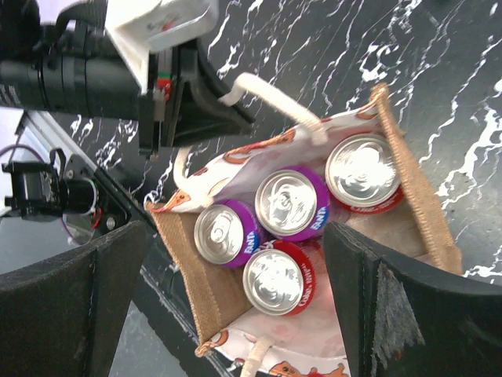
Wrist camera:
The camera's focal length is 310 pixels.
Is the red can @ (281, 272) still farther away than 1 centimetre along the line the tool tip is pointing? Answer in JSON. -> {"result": true}
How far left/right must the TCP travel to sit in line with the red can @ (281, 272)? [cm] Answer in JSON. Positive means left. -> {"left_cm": -3.3}
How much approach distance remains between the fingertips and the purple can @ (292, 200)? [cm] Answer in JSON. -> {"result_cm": 7.1}
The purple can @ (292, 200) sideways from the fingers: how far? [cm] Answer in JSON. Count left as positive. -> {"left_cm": -4.2}
